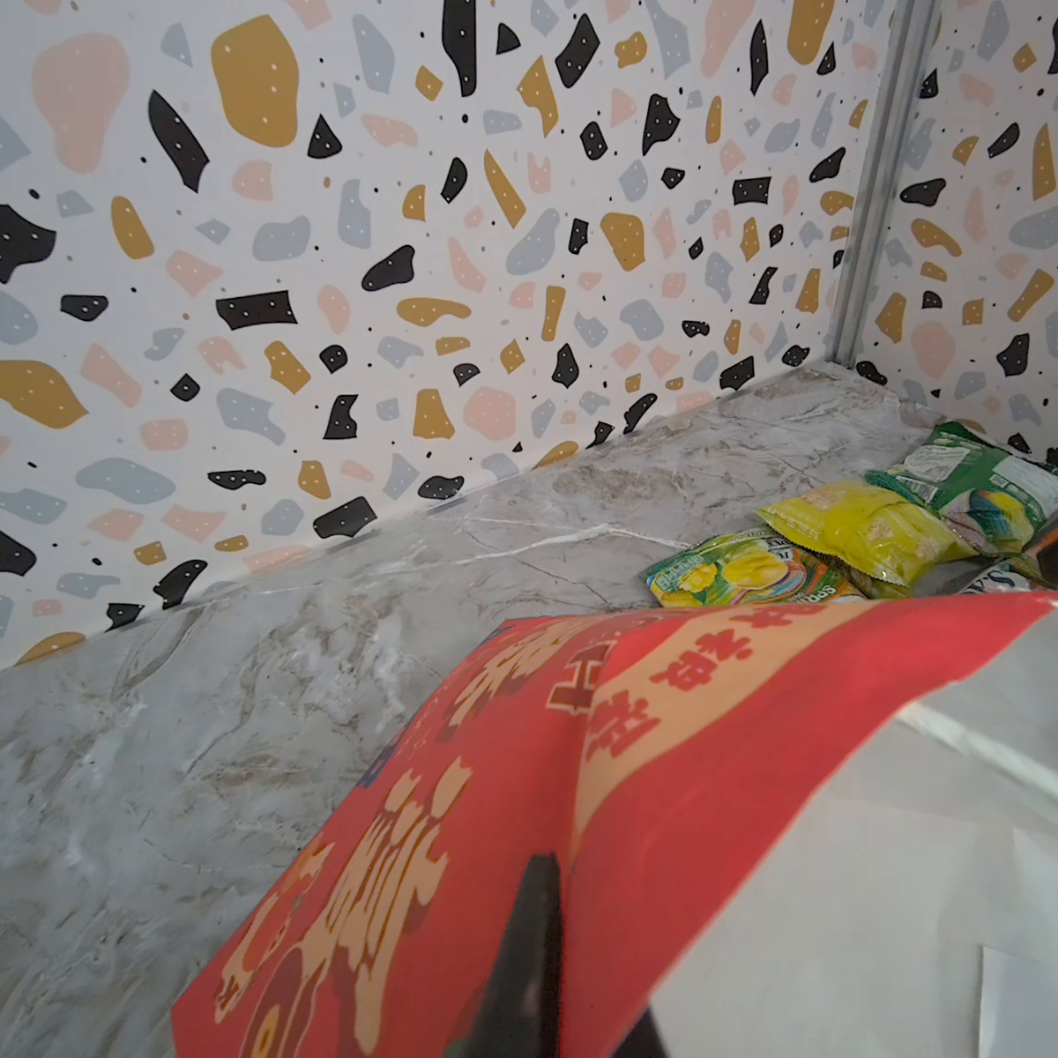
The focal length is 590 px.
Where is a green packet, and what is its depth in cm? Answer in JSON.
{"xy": [739, 567], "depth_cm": 46.3}
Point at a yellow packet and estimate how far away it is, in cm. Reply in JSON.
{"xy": [851, 519], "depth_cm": 46.2}
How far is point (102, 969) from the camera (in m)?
0.308
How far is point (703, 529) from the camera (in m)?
0.541
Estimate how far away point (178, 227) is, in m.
0.412
